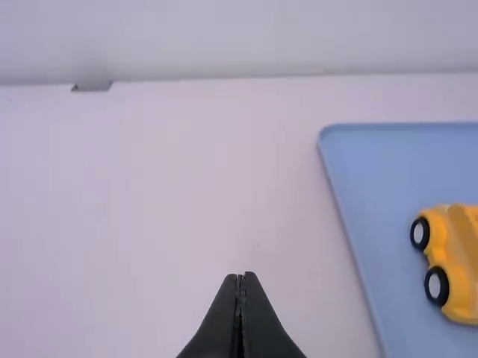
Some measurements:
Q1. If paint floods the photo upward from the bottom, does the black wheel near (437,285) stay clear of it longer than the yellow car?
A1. no

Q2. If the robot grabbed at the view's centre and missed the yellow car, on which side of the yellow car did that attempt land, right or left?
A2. left

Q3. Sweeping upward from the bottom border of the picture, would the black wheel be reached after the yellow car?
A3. no

